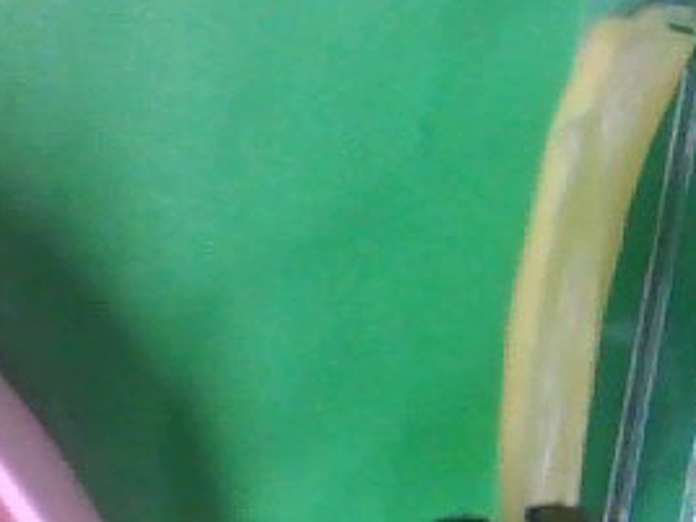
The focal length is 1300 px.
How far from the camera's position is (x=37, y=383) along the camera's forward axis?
0.685ft

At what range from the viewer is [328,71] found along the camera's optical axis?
193 mm

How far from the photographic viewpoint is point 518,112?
0.19 meters

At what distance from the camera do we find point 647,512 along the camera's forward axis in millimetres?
198

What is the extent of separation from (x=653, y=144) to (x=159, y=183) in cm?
7.4

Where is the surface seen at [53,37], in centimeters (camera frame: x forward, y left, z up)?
(19.8, 4.3, 3.3)

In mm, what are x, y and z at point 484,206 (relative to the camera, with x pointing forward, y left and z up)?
(193, -20, 8)

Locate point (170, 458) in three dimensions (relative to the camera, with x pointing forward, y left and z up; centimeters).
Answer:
(20.8, 2.8, -3.1)

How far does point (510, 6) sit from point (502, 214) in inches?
1.20

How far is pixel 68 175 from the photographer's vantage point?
0.20 m

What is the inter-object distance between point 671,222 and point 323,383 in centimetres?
5.9

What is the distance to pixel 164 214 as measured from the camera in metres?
0.20

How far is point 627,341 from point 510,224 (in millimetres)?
25

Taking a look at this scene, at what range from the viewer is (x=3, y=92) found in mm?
201

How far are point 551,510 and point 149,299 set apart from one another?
10.1cm

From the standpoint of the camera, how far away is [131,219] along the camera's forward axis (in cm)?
20.1

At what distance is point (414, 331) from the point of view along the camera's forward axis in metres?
0.20
